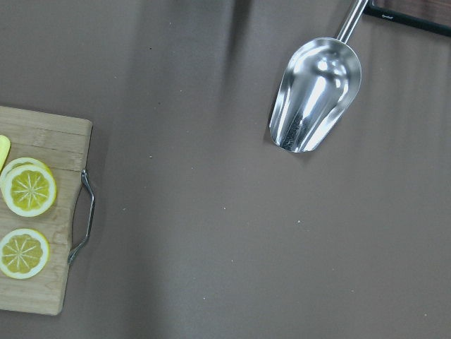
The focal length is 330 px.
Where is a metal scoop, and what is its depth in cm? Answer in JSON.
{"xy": [320, 85], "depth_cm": 40.8}
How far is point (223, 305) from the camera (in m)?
0.41
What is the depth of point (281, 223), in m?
0.42
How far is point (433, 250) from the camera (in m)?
0.44
